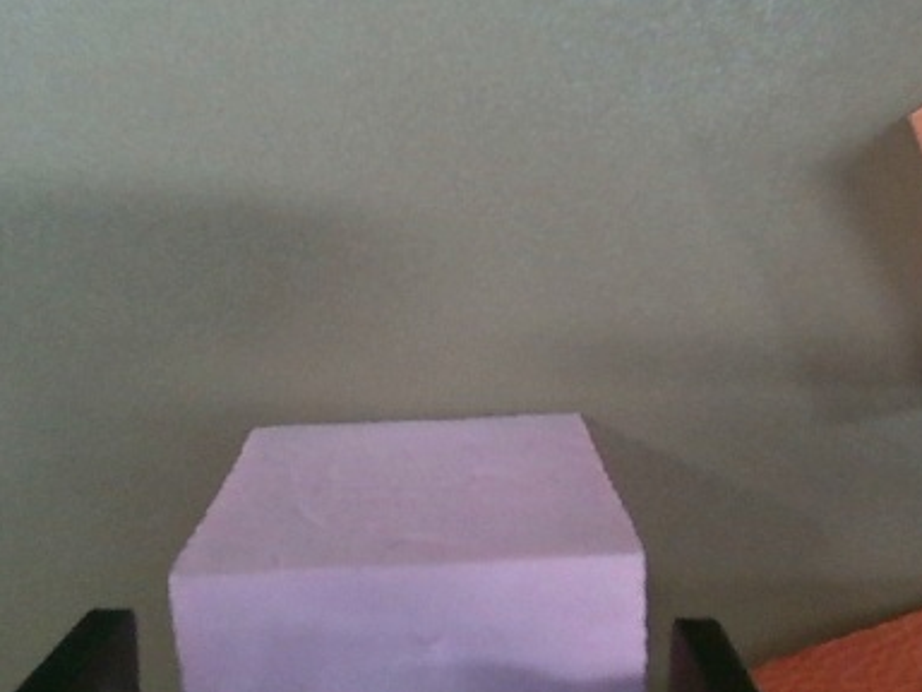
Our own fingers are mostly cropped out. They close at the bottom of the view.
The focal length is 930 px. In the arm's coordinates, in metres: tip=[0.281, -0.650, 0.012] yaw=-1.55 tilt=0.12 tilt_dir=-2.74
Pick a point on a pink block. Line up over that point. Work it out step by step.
Pink block: pixel (411, 606)
Going straight down, the gripper lands at: (405, 667)
Gap right in the image ≈ 0.003 m
Gap up in the image ≈ 0.034 m
Image right, in the arm's axes = (cos(yaw), sin(yaw)) = (cos(-1.55), sin(-1.55)) = (0.021, -1.000)
Image up, in the arm's axes = (-sin(yaw), cos(yaw)) = (1.000, 0.021)
Move = gap right × image right + gap up × image up = 0.003 × (0.021, -1.000) + 0.034 × (1.000, 0.021) = (0.034, -0.002) m
Goal = tip + move = (0.281, -0.650) + (0.034, -0.002) = (0.315, -0.652) m
Distance to move = √(0.034² + (-0.002)²) = 0.034 m
Lined up before moving (within 0.02 m)? 0.034 ≥ 0.02, so no
